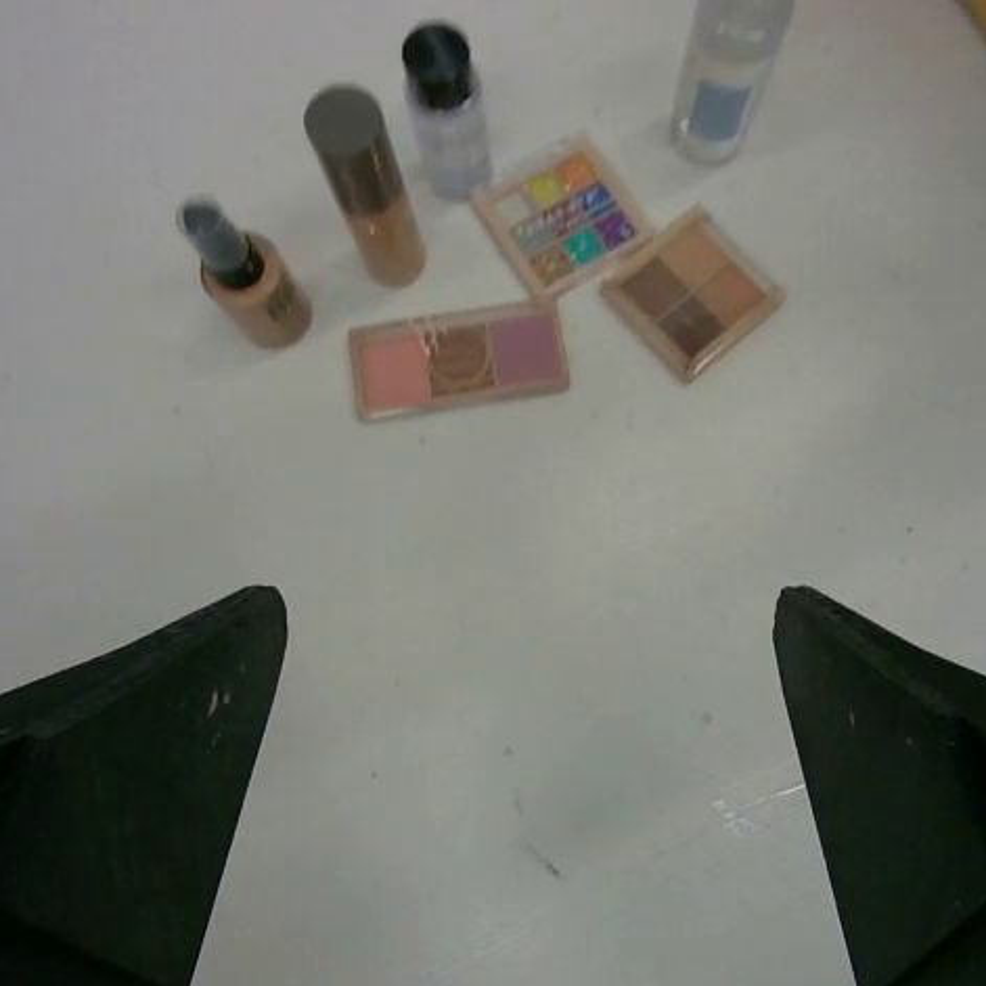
> To list the brown palette at pixel (689,292) ahead of the taller tan bottle at pixel (346,124) when naming things across the image from one edge to the other, which edge, left or right, do you begin at?
right
> If you nudge a selection box from the taller tan bottle at pixel (346,124) to the brown palette at pixel (689,292) on this image using arrow keys, do you press left or right?
right
> Using the usual image convention with the origin at the top-left corner, which has a smaller row index: the brown palette at pixel (689,292) or the taller tan bottle at pixel (346,124)?
the taller tan bottle
> If the image were displayed upside down on a monitor, which of the taller tan bottle at pixel (346,124) or the brown palette at pixel (689,292) would a viewer see further down the screen?
the taller tan bottle
